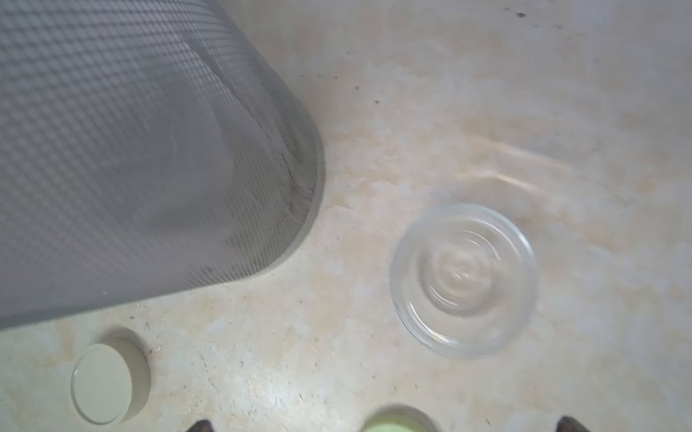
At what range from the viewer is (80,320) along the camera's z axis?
396mm

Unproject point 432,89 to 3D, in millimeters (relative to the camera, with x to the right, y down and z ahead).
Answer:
(76, -102, 292)

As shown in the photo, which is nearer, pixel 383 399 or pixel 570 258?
pixel 570 258

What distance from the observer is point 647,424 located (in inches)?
8.57

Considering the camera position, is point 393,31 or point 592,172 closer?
point 592,172

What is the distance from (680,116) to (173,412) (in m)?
0.51

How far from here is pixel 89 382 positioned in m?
0.36

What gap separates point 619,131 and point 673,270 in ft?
0.35

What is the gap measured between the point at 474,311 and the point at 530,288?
4.8 cm

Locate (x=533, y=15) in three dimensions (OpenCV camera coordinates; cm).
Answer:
(15.6, -15.4, 27.0)

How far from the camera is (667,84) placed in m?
0.23

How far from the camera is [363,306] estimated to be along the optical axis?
296mm

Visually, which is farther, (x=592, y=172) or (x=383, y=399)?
(x=383, y=399)

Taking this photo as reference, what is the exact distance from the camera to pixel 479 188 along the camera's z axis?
272 mm

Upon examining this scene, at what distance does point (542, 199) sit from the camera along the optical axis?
10.06 inches

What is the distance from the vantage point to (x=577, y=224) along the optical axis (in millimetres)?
245

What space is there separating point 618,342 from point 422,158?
0.20 m

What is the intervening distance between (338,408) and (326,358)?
0.04 metres

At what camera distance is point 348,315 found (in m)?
0.30

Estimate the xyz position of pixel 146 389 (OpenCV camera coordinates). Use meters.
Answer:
(-0.194, 0.161, 0.355)

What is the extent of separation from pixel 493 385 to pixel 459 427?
0.142 ft
